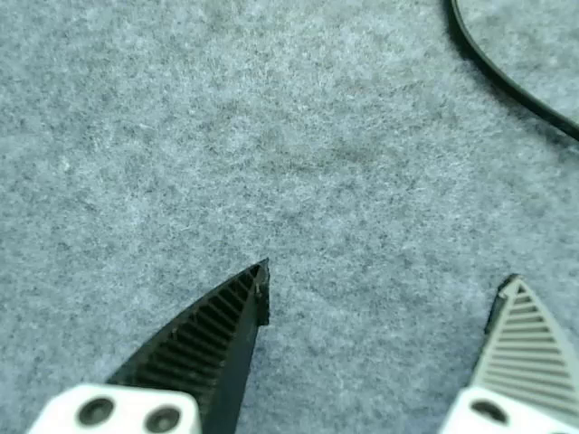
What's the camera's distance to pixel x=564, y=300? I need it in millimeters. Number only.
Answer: 124
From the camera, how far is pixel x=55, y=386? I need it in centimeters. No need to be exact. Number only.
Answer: 14
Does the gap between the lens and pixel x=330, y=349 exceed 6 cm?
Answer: yes
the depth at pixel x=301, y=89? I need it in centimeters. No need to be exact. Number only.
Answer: 13
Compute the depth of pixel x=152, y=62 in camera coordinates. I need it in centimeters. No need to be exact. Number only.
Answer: 14
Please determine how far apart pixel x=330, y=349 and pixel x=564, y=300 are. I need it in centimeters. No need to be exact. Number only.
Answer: 7
